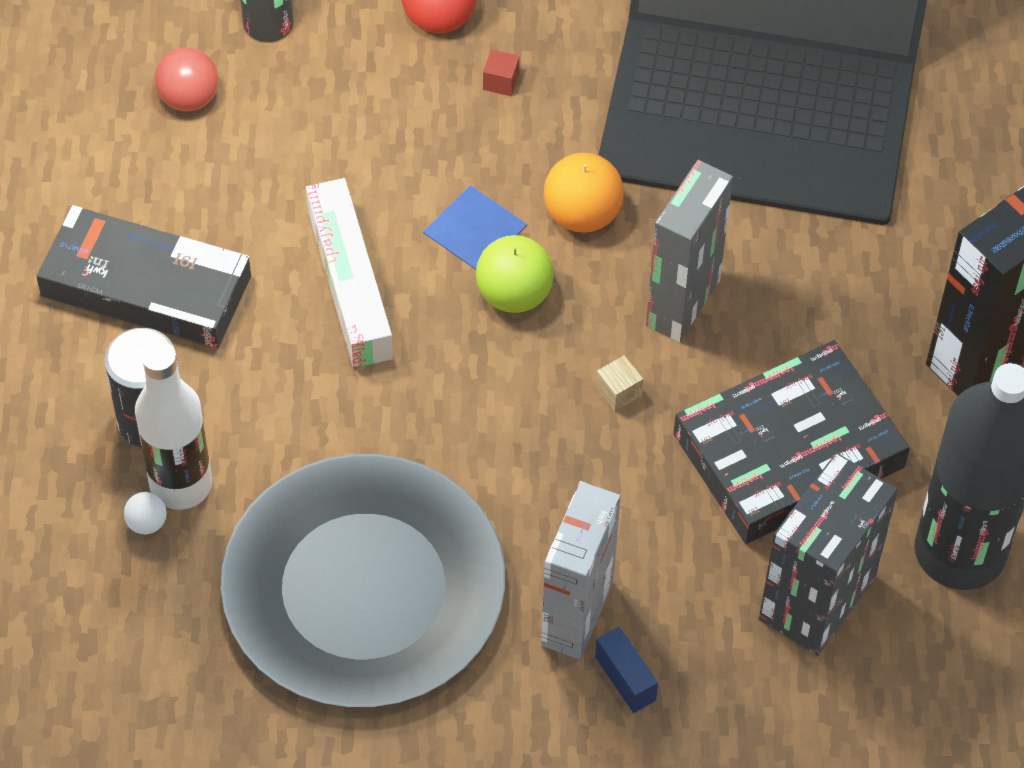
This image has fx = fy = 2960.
Estimate the real-world distance between the bottle at (976,485) and the block at (626,669). Reply in plain English. Answer: They're about 0.36 m apart.
Estimate the real-world distance between the cube at (501,72) and the ball at (186,79). Reply in plain English. Answer: They're about 0.32 m apart.
Estimate the real-world distance between the spot at pixel (890,15) and the spot at pixel (654,317). Reply in plain English. Answer: They're about 0.43 m apart.
Estimate the real-world distance between the spot at pixel (833,85) and the spot at pixel (200,441). Reply in plain English. Answer: They're about 0.79 m apart.
